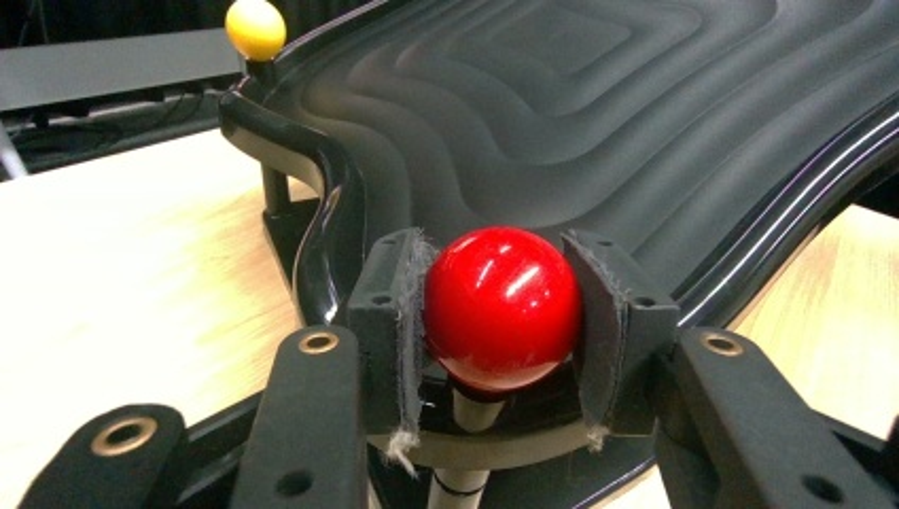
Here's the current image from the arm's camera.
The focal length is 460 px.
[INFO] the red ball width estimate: 2.9 cm.
